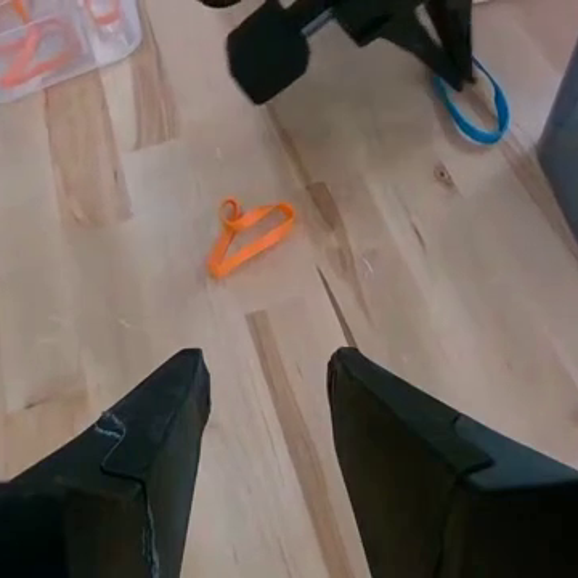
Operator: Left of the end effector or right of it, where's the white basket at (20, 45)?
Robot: Left, I think.
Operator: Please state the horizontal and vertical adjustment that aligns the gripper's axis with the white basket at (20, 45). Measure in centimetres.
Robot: Move the gripper 14.3 centimetres left and 8.2 centimetres up.
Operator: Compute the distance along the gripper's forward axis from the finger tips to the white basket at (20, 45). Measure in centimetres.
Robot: Looks like 26.7 centimetres.
